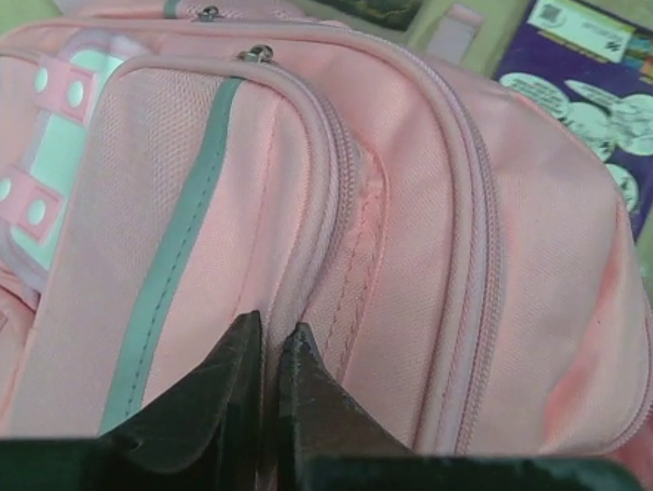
Prompt: Find the depth of the surface at column 377, row 438. Answer in cm.
Response: I'd say 7.7 cm.

Prompt: As seen in the photo, which lies farther from the camera: the surface at column 576, row 30 or the student bag at pixel column 414, row 215?
Response: It's the surface at column 576, row 30.

Prompt: the surface at column 432, row 148 further from lens than the surface at column 644, row 192
True or false?
Response: False

Prompt: distance camera the surface at column 331, row 85
Answer in cm.
Response: Approximately 16.0 cm.

